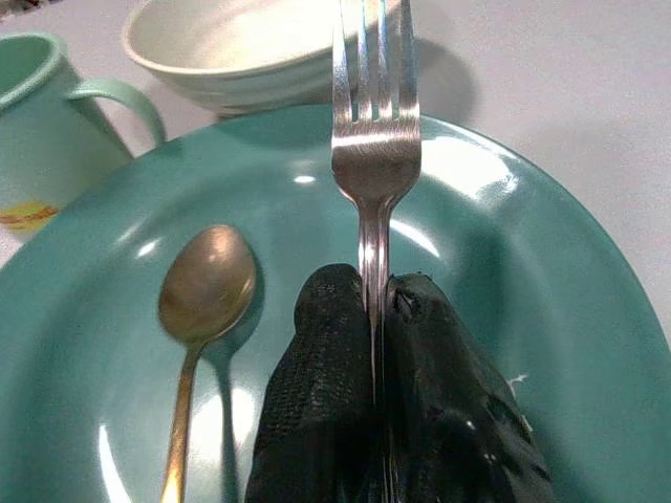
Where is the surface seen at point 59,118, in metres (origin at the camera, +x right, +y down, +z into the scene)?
(-0.118, -0.056, 0.180)

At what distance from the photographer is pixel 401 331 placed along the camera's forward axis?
7.5cm

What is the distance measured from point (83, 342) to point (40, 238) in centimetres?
5.2

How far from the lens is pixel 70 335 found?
16.2 centimetres

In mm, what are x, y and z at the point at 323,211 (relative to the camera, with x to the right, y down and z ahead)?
(-7, -17, 183)

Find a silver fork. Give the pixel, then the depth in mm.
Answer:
[376,157], 113 mm

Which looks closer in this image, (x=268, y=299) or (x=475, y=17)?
(x=268, y=299)

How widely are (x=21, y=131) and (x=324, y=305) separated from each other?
0.165 m

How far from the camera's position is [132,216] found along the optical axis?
188 millimetres

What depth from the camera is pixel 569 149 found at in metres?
0.194

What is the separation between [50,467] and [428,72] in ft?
0.849

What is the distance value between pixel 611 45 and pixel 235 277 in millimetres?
245

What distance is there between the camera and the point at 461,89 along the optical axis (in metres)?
0.243

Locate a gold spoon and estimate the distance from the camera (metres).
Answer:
(204,284), 0.164 metres

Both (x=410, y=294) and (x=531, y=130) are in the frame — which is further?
(x=531, y=130)

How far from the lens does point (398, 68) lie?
0.384 feet

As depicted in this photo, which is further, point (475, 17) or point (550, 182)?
point (475, 17)

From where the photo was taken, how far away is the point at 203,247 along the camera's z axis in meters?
0.176

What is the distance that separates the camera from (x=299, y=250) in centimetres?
17.3
